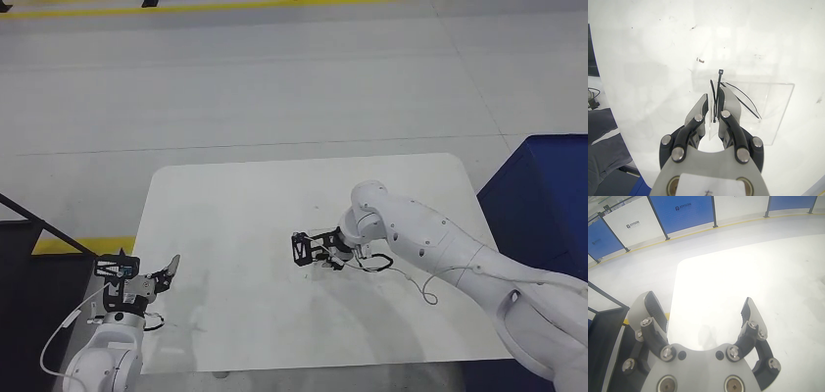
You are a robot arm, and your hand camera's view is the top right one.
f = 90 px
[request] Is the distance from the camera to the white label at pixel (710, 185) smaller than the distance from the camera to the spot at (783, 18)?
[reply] Yes.
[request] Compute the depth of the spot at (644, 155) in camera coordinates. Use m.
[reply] 0.226 m.
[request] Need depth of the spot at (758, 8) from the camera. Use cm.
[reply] 9.5 cm.
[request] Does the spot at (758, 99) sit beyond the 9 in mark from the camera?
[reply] No.
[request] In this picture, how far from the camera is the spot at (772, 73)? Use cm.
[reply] 12.0 cm.
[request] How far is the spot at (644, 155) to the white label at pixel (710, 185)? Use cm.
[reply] 27.5 cm.
